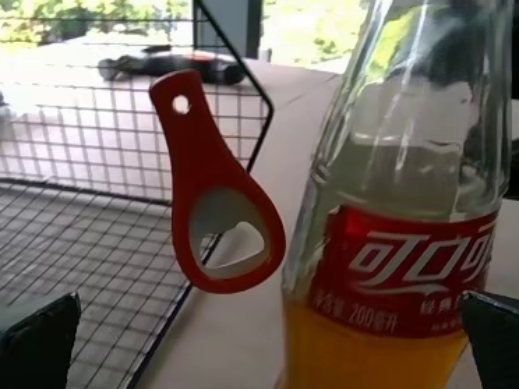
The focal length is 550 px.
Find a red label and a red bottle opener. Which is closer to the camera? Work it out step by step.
Red label: at (394, 278), depth ≈ 14.3 cm
Red bottle opener: at (216, 195), depth ≈ 18.0 cm
Depths: 14.3 < 18.0
Answer: red label
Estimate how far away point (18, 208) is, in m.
0.348
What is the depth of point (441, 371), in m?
0.161
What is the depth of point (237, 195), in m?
0.180
